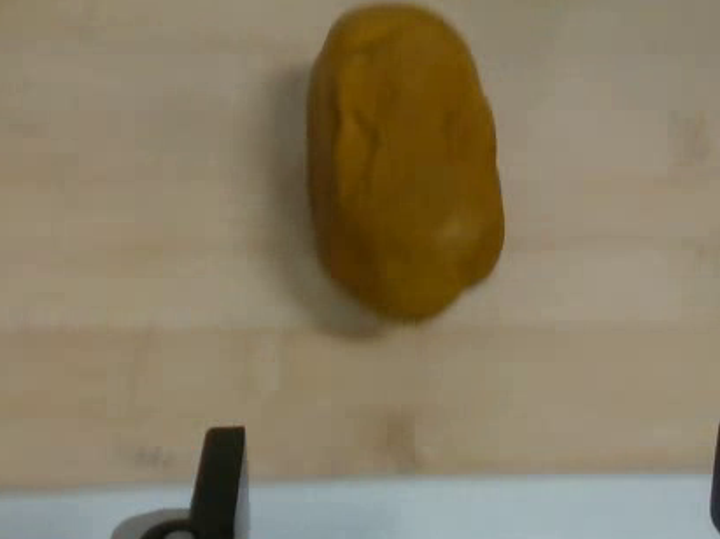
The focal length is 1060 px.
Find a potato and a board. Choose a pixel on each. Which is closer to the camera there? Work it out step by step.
Potato: pixel (407, 160), depth ≈ 27.6 cm
Board: pixel (4, 230), depth ≈ 31.4 cm
Compare the depths: 27.6 < 31.4
Answer: potato
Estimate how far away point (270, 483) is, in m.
0.30
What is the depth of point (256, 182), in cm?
32.8
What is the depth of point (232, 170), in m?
0.33
